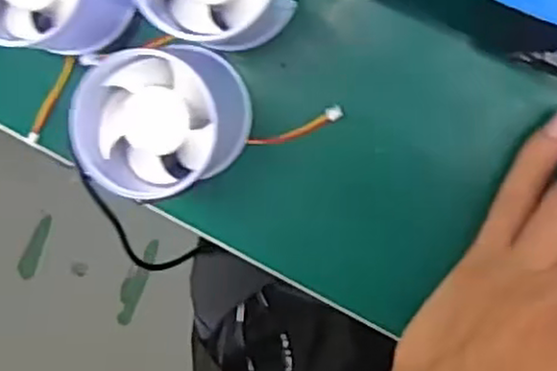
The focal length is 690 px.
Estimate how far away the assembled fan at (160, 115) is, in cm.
26.0
